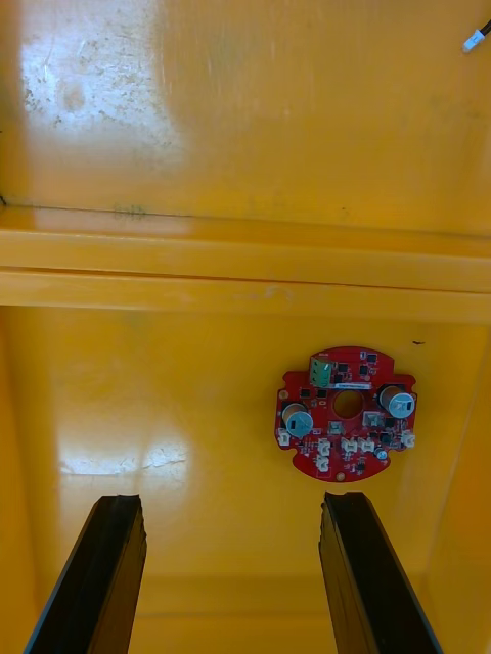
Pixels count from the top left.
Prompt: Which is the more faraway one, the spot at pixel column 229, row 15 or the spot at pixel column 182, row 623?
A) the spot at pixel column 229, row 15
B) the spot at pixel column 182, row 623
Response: B

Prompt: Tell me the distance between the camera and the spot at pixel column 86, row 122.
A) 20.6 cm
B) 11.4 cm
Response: A

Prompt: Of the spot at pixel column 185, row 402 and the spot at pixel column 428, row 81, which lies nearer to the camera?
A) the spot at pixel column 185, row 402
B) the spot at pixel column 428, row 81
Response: B

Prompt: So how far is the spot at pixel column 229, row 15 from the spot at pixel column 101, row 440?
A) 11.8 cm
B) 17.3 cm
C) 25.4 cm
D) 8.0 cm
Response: C

